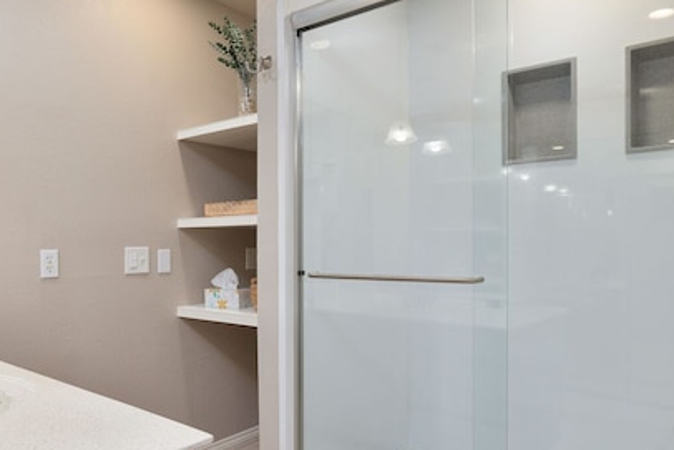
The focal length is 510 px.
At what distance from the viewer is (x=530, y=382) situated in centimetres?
222

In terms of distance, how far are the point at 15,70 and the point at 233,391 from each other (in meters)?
1.85

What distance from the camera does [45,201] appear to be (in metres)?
1.99

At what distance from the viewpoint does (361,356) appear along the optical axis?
218cm

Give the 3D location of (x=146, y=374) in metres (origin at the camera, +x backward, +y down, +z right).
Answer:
(-2.32, 0.71, -0.90)

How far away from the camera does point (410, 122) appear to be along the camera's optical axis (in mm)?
2144

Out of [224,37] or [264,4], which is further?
[224,37]

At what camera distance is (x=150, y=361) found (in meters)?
2.34

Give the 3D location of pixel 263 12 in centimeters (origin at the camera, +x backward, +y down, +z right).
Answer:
(-201, -82, -29)

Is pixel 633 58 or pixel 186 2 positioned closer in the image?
pixel 633 58

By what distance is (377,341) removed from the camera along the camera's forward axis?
222 centimetres

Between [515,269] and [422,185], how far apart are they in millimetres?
509

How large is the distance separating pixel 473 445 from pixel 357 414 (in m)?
0.50

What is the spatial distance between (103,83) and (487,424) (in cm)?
210

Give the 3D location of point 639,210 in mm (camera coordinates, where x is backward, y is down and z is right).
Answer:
(-1969, -51, 1133)

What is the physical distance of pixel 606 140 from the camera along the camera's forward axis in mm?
2001

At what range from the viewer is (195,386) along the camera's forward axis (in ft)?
8.36

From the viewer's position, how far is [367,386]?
2.22 metres

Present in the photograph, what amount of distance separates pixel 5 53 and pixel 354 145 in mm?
1373

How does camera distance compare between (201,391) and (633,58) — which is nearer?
(633,58)

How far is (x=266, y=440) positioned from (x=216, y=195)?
132 centimetres
